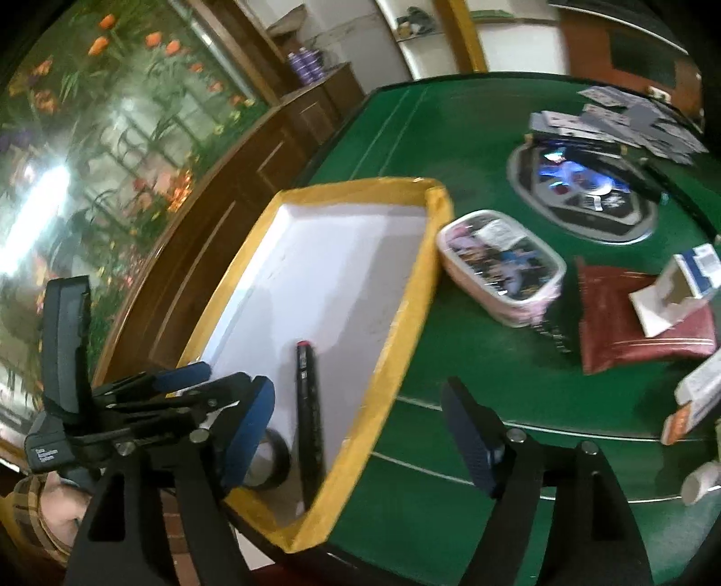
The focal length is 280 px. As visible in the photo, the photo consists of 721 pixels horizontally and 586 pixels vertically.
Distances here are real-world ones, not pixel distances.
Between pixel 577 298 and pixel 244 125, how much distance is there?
1.319 m

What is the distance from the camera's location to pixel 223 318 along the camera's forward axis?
0.309 m

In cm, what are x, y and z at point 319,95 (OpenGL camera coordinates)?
(-19.7, 108.1, -113.4)

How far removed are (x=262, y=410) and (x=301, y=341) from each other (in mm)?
145

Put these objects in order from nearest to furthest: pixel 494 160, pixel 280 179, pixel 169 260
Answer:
pixel 494 160 < pixel 169 260 < pixel 280 179

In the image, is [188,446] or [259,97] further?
[259,97]

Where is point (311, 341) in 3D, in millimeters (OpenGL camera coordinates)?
(-43, -33, -255)

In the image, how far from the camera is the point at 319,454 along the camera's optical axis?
0.639ft

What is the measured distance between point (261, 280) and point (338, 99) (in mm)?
1391

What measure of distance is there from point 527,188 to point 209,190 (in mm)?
1021

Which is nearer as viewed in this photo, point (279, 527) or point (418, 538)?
point (418, 538)

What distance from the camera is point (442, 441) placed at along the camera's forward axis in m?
0.170

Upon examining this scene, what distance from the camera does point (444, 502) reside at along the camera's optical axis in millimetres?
147

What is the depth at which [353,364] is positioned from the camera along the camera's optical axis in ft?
0.740

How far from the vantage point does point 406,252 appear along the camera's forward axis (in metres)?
0.258

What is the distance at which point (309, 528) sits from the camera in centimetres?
13.6

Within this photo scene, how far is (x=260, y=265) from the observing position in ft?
1.125
